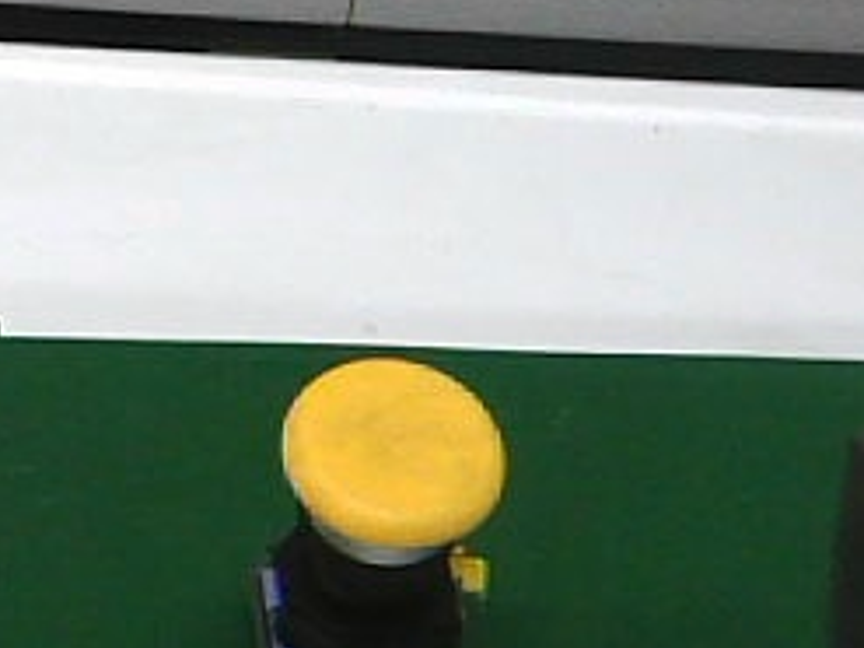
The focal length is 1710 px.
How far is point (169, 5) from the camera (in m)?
0.567
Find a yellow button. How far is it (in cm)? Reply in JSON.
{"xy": [390, 446], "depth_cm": 26.5}
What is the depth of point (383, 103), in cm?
56.4
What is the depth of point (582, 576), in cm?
35.9
